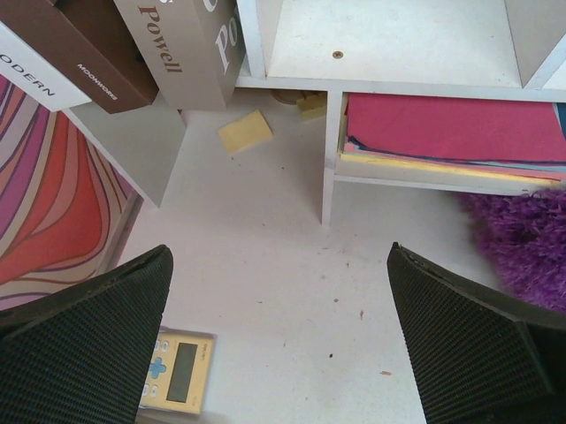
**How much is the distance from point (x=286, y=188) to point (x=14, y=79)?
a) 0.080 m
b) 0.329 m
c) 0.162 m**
b) 0.329 m

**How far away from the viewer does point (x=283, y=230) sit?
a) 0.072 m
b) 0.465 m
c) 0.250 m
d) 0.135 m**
b) 0.465 m

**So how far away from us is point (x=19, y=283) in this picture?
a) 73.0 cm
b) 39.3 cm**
b) 39.3 cm

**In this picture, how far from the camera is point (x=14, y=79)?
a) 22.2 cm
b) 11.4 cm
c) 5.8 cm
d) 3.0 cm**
a) 22.2 cm

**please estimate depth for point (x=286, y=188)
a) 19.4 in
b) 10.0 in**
a) 19.4 in

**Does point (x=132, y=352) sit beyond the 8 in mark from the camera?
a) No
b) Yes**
a) No

